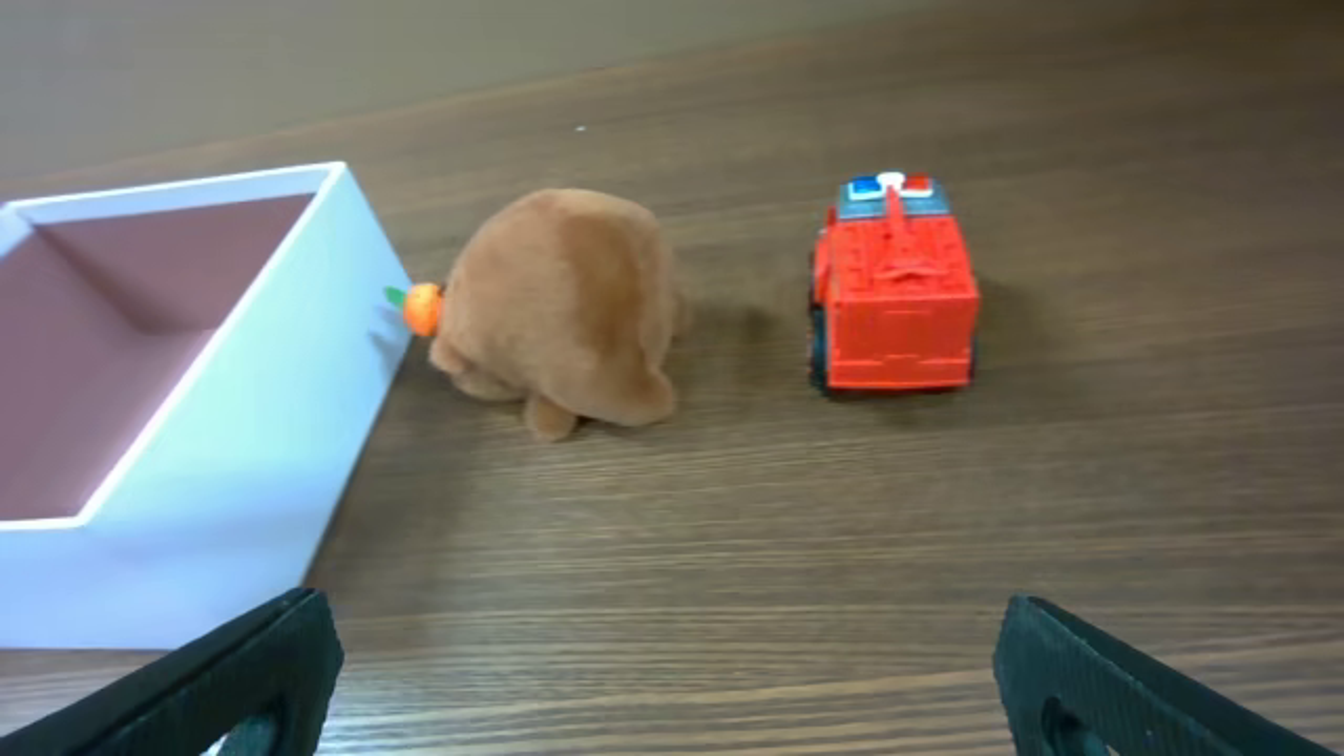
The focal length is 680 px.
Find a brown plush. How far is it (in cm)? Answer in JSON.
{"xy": [561, 318], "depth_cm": 25.8}
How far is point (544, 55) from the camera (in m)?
0.560
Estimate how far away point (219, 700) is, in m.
0.071
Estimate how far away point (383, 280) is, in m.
0.334
